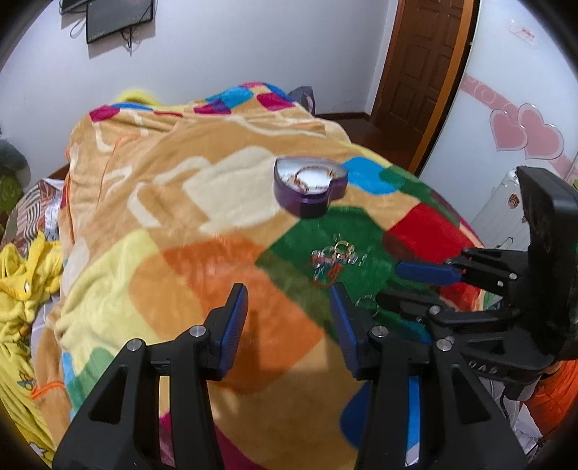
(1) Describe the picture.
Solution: A black gripper with blue-tipped fingers reaches over a colourful patterned blanket with a purple container and some small trinkets on it, while another similar gripper comes in from the right.
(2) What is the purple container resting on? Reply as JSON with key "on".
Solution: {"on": "colourful blanket"}
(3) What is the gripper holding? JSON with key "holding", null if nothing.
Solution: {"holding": null}
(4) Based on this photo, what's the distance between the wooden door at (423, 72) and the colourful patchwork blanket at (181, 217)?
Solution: approx. 2057 mm
